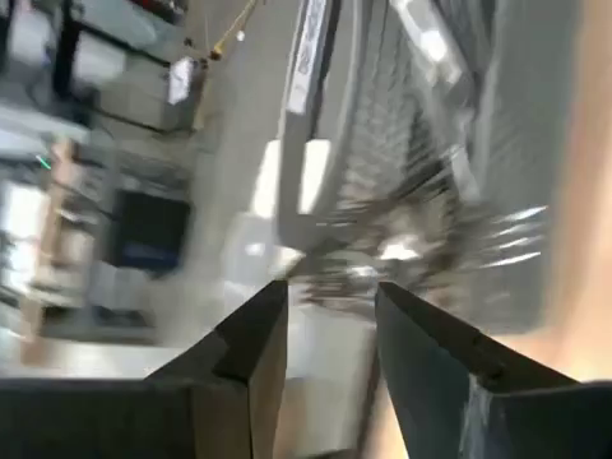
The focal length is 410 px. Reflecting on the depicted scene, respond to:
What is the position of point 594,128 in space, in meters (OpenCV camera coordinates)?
(0.214, -0.075, 0.314)

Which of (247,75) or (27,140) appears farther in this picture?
(27,140)

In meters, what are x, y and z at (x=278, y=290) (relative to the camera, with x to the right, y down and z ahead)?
(-0.007, 0.015, 0.100)

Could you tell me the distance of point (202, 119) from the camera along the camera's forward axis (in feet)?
9.94

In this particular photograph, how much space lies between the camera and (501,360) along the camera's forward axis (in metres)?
0.07

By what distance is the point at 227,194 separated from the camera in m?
2.54

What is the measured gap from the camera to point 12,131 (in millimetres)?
3160

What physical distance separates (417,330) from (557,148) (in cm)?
29.1

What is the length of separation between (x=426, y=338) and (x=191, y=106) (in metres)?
3.18

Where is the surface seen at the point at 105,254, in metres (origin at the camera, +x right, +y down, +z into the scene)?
(-1.196, 0.149, 2.402)

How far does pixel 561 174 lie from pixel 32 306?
109.90 inches

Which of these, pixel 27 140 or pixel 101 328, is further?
pixel 27 140

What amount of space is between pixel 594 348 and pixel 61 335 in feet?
9.13

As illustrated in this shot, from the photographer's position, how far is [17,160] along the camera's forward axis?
117.64 inches

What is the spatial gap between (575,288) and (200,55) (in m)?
3.41

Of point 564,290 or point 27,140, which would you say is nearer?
point 564,290

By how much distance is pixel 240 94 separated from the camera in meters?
2.64

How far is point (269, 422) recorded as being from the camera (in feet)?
0.24

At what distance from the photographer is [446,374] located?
69 millimetres

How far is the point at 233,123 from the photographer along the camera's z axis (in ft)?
8.66

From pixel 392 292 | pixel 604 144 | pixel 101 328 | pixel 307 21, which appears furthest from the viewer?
pixel 101 328

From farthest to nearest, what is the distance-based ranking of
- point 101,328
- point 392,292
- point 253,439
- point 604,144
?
point 101,328, point 604,144, point 392,292, point 253,439

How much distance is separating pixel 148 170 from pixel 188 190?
12.34 inches
